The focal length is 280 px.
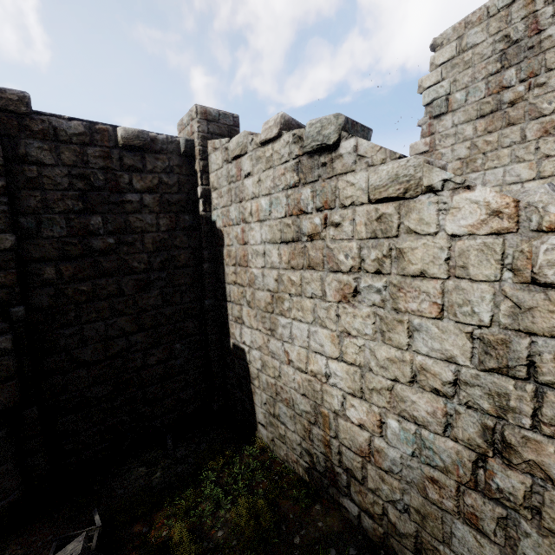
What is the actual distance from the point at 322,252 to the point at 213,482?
522 centimetres

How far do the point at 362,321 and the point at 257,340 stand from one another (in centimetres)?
290

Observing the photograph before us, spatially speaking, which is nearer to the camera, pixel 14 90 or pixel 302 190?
pixel 302 190

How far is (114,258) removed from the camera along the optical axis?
20.8 feet

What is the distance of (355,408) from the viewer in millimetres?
4273

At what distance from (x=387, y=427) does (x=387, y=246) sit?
8.24ft

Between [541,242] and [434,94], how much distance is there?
7.05 m

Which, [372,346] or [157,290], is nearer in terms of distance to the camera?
[372,346]

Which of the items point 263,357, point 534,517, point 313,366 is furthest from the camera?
point 263,357

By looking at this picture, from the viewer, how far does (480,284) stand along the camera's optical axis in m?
2.87

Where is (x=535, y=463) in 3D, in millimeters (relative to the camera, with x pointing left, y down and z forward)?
(-2497, 1800, 2686)

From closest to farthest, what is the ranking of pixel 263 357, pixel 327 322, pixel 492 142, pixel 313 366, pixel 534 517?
1. pixel 534 517
2. pixel 327 322
3. pixel 313 366
4. pixel 263 357
5. pixel 492 142

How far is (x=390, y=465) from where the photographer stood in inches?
154

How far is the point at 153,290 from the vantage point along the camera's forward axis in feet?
22.7

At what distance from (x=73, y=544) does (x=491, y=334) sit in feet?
19.5

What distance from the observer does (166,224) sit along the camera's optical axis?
276 inches

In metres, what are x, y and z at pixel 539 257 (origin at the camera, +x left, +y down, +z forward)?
(-2.33, -0.17, 2.47)

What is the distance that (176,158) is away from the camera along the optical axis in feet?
23.1

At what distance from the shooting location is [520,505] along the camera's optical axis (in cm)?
281

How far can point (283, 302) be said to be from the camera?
538 centimetres

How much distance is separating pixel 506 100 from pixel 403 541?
28.5ft

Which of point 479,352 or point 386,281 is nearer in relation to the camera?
point 479,352

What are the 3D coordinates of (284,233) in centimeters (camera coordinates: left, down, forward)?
(-14, -81, 513)
